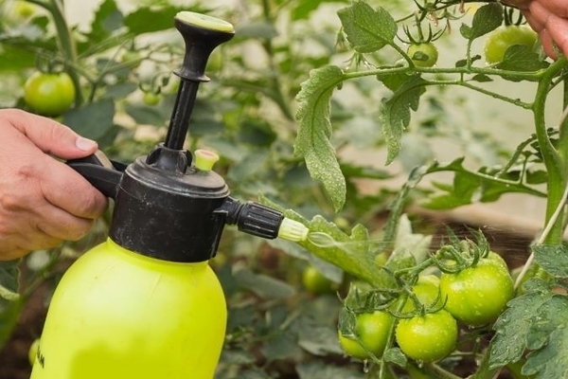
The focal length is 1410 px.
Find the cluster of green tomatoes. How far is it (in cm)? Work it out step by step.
Position in the image: (434, 312)
Opposite edges: (345, 351), (511, 278)
Size in pixels = sqrt((511 - 345)^2 + (351 - 278)^2) = 181 px
Physical size ≈ 13.1 cm
Depth = focal length * physical size / size in pixels = 1410 * 13.1 / 181 = 102.0 cm
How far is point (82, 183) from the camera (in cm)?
104.9
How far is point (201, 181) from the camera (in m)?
0.998
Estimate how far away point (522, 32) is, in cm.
108.4
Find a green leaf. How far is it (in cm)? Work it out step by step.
Position in the image: (319, 132)
Opposite edges: (315, 69), (336, 209)
Size in pixels = sqrt((336 - 315)^2 + (209 - 69)^2) = 142 px
Physical size ≈ 10.5 cm
Depth = focal length * physical size / size in pixels = 1410 * 10.5 / 142 = 104.3 cm
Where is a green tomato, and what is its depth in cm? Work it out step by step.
Position in the image: (478, 292)
Opposite edges: (445, 308), (509, 275)
Size in pixels = sqrt((509 - 445)^2 + (308 - 275)^2) = 72 px
Physical size ≈ 5.2 cm
Depth = focal length * physical size / size in pixels = 1410 * 5.2 / 72 = 101.8 cm
